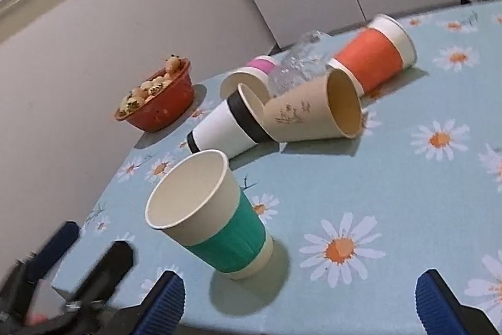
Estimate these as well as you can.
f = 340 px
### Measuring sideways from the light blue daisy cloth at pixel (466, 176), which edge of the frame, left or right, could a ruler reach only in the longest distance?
Left

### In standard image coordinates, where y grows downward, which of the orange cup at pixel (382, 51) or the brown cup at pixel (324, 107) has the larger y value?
The brown cup

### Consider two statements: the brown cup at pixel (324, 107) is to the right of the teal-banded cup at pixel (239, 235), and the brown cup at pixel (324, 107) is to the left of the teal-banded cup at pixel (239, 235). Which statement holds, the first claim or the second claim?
The first claim

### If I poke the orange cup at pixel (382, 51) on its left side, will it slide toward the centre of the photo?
No

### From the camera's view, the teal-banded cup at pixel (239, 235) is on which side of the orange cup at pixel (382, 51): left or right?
Left

